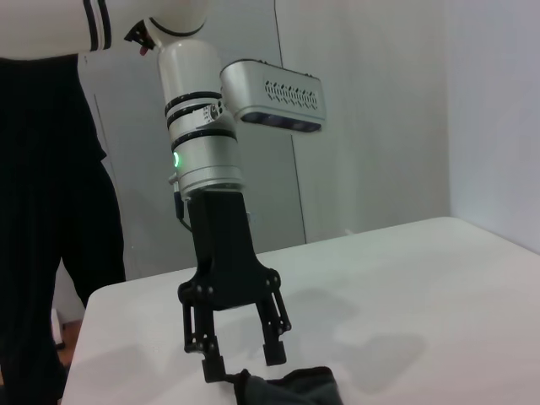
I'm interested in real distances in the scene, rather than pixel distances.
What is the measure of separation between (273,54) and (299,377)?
1820 millimetres

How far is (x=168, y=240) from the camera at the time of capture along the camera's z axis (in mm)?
2120

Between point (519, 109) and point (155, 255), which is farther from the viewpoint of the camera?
point (155, 255)

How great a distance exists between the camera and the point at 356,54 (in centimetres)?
144.2

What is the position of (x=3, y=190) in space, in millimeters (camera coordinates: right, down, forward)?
(-622, -32, 1182)

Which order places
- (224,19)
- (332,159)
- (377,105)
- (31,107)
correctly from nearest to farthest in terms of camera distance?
(31,107), (377,105), (332,159), (224,19)

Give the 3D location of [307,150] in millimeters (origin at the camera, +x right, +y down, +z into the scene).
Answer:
(126, -211, 2000)

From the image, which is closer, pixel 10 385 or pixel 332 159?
pixel 10 385

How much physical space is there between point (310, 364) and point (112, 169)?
1659 millimetres

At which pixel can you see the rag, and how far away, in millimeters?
[287, 389], 441 millimeters

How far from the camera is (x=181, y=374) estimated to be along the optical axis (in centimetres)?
51.4

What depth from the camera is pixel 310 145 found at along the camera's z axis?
1.966 meters

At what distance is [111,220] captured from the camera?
4.560 feet

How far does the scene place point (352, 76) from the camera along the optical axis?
1.489 meters

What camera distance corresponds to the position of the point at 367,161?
1.491m

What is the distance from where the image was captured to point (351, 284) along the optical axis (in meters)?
0.655

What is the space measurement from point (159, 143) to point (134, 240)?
41.0 cm

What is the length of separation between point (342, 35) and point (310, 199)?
2.439ft
